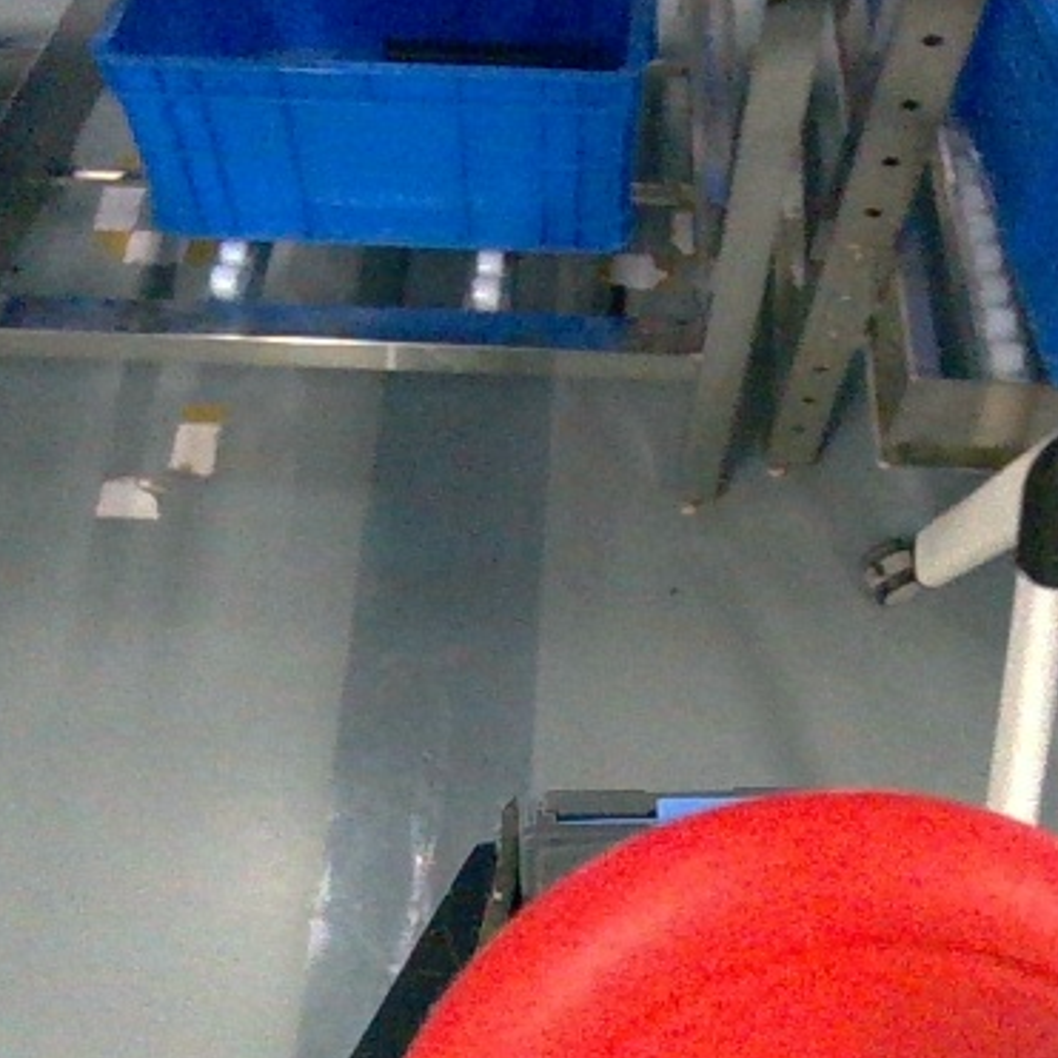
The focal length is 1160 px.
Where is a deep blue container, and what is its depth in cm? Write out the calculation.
Location: (474, 129)
Edge pixels: (112, 86), (640, 86)
Apparent size = 640 − 112 = 528 px
True size ≈ 40.8 cm
Distance = focal length × true size ÷ apparent size = 1160 × 40.8 ÷ 528 = 89.6 cm
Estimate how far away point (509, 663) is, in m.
1.136
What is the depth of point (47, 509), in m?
1.210
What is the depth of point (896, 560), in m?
1.107
